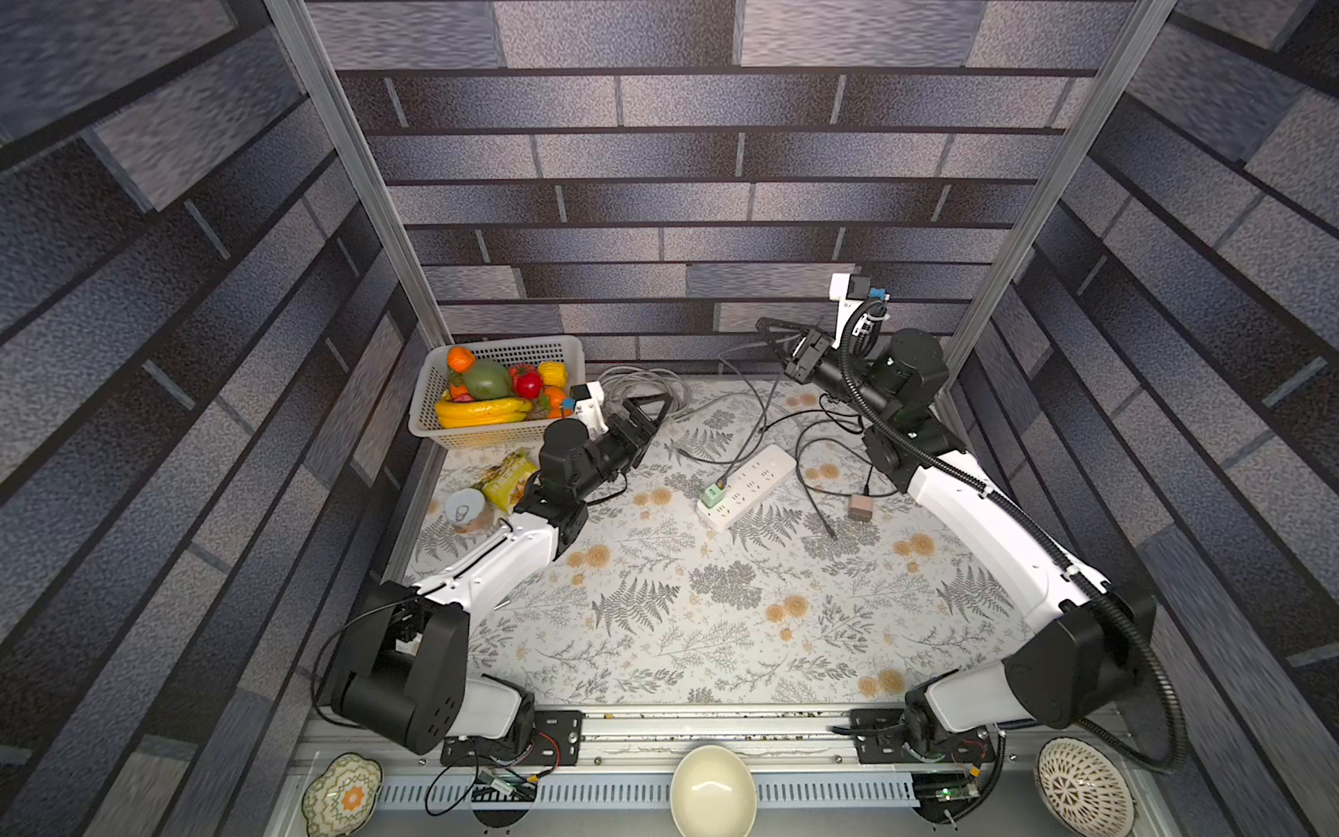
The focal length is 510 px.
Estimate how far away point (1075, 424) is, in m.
0.856
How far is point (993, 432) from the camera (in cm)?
108.6
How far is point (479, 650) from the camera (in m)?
0.836
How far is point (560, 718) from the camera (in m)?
0.770
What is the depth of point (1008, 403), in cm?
103.7
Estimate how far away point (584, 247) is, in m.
1.017
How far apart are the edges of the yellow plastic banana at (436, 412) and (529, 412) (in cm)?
19.6
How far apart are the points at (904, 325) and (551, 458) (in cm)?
91.5
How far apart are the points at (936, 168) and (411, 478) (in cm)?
118.4
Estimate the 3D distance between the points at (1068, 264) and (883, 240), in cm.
31.2
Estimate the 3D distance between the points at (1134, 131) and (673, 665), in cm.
107.7
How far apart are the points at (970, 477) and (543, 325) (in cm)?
92.6
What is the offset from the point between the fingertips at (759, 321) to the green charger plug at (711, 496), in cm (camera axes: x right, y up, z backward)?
-4.5, -26.9, -26.9
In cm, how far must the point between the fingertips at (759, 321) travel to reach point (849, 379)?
14.2
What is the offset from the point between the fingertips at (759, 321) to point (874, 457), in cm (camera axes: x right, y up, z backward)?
11.9, -17.4, 8.6
